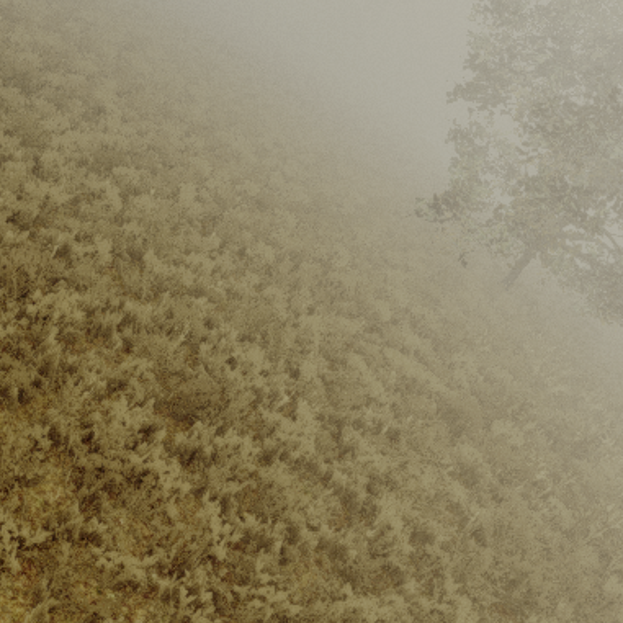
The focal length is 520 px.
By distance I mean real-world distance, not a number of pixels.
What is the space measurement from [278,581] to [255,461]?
1592 mm

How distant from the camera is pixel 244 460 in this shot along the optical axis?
587 centimetres

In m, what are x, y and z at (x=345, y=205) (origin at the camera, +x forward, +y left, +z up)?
(16.88, -1.04, 3.49)

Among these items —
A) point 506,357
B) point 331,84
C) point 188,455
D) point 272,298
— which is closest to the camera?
point 188,455

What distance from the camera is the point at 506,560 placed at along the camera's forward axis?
717cm

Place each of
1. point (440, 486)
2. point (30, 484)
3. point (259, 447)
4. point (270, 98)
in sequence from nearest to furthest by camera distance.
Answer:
point (30, 484) < point (259, 447) < point (440, 486) < point (270, 98)

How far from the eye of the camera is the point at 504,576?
22.7 ft

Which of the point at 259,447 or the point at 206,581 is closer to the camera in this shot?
the point at 206,581

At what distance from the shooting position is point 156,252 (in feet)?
27.4

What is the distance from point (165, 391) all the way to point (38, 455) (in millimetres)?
1818

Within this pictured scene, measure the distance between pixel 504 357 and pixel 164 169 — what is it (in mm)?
8913

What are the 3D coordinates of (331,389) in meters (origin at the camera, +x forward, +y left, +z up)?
(8.58, -0.25, -1.18)

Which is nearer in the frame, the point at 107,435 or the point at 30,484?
the point at 30,484

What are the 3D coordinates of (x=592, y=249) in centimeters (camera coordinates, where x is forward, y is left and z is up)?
(1431, -699, 169)

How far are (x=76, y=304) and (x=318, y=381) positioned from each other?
3.77m

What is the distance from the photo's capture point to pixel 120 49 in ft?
54.5

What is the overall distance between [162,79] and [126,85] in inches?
124

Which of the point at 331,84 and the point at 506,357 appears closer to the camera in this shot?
the point at 506,357

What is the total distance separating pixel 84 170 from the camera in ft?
30.6

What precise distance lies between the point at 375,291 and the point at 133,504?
327 inches

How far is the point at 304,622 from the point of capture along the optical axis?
5023mm

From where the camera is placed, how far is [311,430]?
6.97 metres

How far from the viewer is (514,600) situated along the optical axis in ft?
23.7
